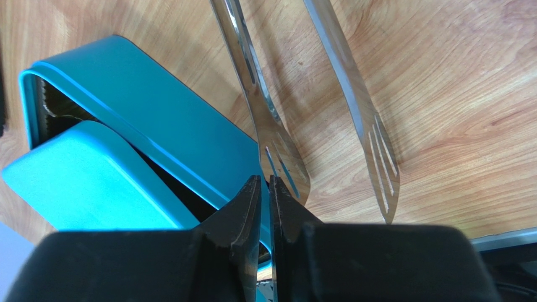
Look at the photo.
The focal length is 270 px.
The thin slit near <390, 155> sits 7.3 centimetres from the gripper's fingertips.
